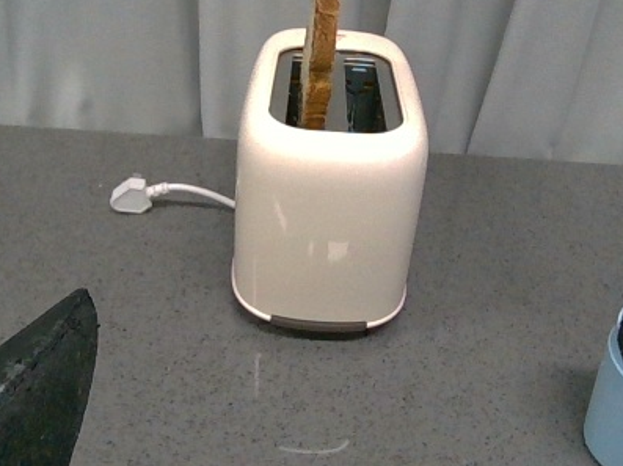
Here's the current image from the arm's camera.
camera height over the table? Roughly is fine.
14 inches

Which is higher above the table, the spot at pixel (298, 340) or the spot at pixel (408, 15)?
The spot at pixel (408, 15)

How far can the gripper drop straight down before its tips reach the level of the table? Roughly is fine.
11 inches

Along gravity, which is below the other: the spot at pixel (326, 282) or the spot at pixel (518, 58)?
The spot at pixel (326, 282)

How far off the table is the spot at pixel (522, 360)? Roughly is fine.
0 inches

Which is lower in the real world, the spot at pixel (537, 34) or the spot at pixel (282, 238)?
The spot at pixel (282, 238)

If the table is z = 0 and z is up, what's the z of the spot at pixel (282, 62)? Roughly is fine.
7 inches

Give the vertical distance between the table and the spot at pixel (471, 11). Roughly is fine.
7 inches

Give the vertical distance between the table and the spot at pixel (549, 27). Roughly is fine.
6 inches

